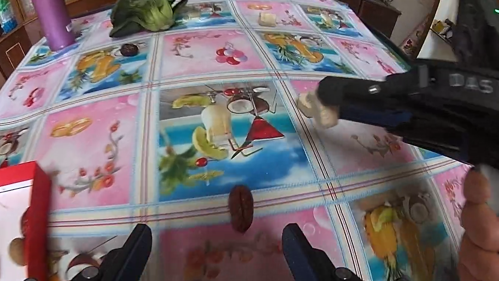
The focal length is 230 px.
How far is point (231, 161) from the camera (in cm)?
18.0
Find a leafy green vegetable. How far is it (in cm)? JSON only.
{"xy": [144, 9], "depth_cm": 27.3}
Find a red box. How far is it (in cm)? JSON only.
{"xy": [40, 222], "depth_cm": 13.6}
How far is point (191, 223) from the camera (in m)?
0.152
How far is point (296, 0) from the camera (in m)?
0.402
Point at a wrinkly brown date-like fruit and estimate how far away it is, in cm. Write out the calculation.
Location: (240, 208)
Endpoints: (240, 184), (240, 233)
Size in the image = 233 - 184 = 49 px
Real size: about 3.2 cm
Depth = focal length * real size / size in the image = 230 * 3.2 / 49 = 15.0 cm
